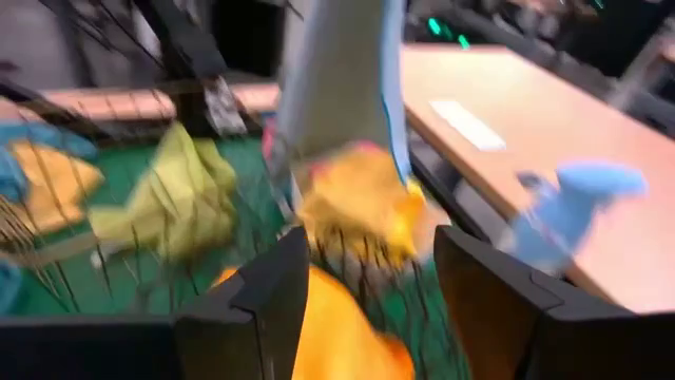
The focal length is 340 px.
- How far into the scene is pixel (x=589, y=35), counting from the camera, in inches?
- About 115.4 inches.
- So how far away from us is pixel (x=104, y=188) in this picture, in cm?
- About 47.1 centimetres.
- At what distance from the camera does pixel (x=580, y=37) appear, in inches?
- About 117.0 inches.
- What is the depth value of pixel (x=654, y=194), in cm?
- About 71.7 centimetres.
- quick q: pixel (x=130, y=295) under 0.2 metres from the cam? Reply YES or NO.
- NO.
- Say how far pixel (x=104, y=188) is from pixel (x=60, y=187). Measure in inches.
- About 2.2 inches.
